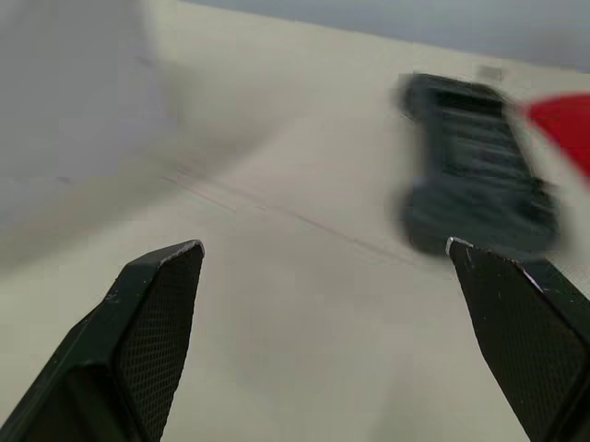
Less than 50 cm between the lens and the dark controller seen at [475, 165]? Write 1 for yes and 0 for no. 1
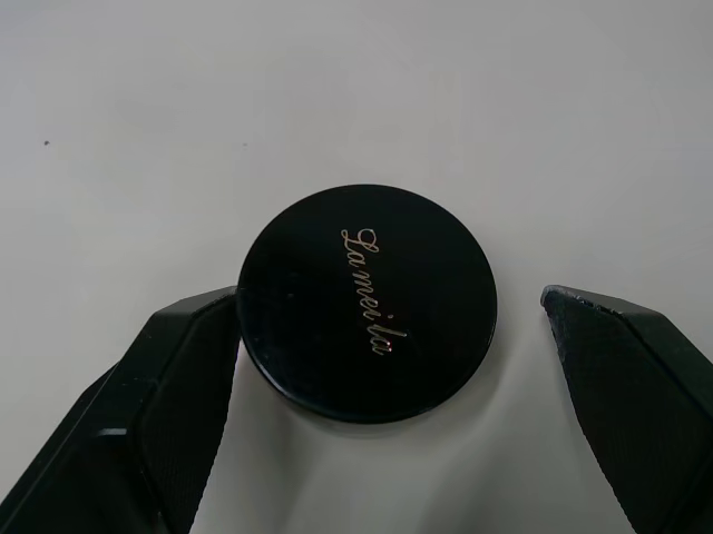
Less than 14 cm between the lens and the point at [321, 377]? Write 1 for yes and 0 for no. 1
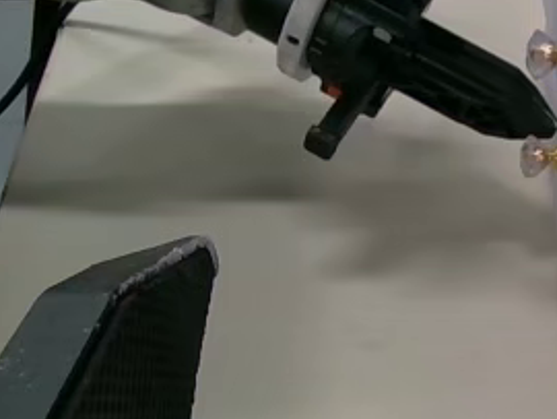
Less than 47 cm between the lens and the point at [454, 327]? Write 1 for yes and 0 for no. 1
